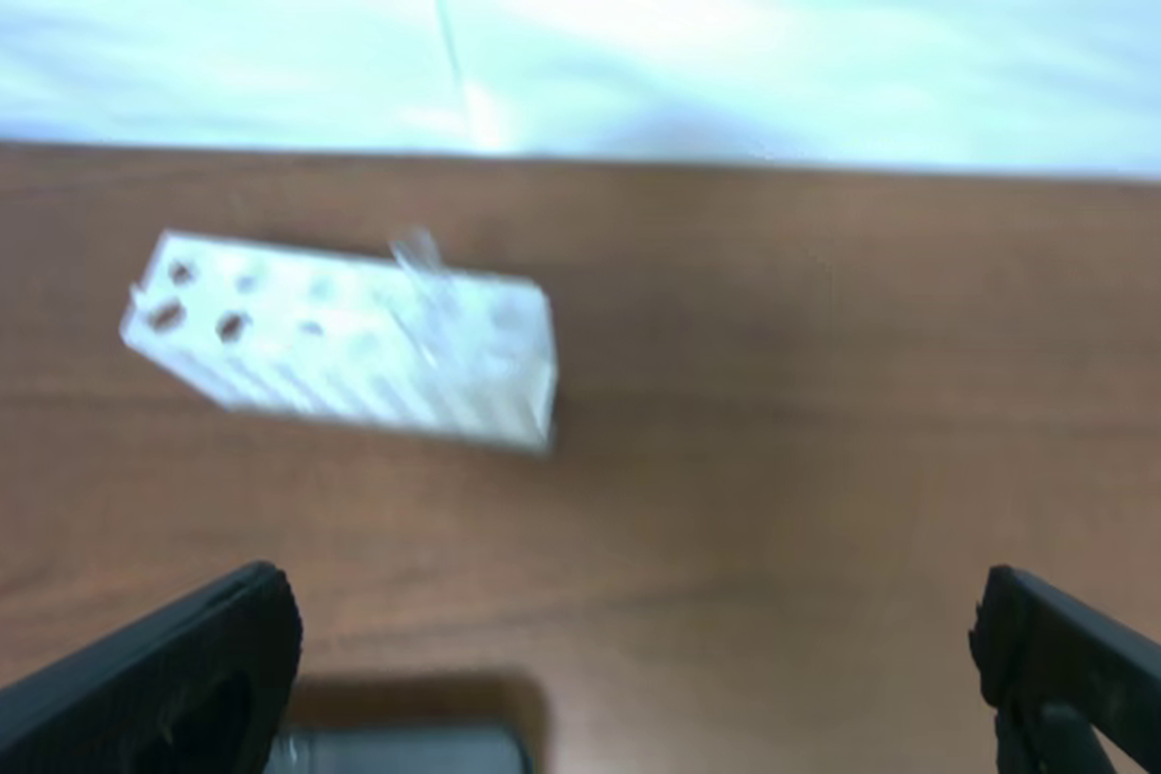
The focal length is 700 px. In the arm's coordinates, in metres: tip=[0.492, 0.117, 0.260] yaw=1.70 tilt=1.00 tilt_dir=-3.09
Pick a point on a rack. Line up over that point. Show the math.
Rack: pixel (347, 345)
Spot straight below the gripper: (613, 662)
Offset right in the picture ≈ -0.124 m
Offset up in the picture ≈ 0.125 m
Picture right, in the arm's axes = (cos(yaw), sin(yaw)) = (cos(1.70), sin(1.70)) = (-0.129, 0.992)
Picture up, in the arm's axes = (-sin(yaw), cos(yaw)) = (-0.992, -0.129)
Move = offset right * picture right + offset up * picture up = -0.124 * (-0.129, 0.992) + 0.125 * (-0.992, -0.129) = (-0.108, -0.139) m
Goal = tip + move = (0.492, 0.117) + (-0.108, -0.139) = (0.384, -0.022) m
Length of the move = sqrt((-0.108)^2 + (-0.139)^2) = 0.176 m
Lined up before moving (within 0.02 m)? 0.176 >= 0.02, so no
